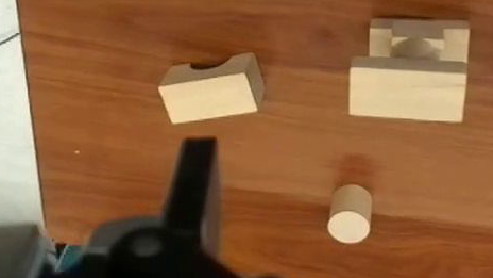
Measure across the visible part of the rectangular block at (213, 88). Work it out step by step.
Actual span: about 6.8 cm
Opposite edges: (161, 97), (261, 80)
Span in pixels = sqrt((261 - 161)^2 + (97 - 80)^2) = 101 px
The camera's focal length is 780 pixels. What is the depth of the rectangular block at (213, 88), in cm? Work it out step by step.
Depth = focal length * actual span / span in pixels = 780 * 6.8 / 101 = 52.5 cm
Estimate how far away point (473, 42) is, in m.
0.489
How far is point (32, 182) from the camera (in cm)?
181.3
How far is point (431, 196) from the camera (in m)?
0.560
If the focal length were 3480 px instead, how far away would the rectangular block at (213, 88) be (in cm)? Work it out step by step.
Depth = focal length * actual span / span in pixels = 3480 * 6.8 / 101 = 234.3 cm
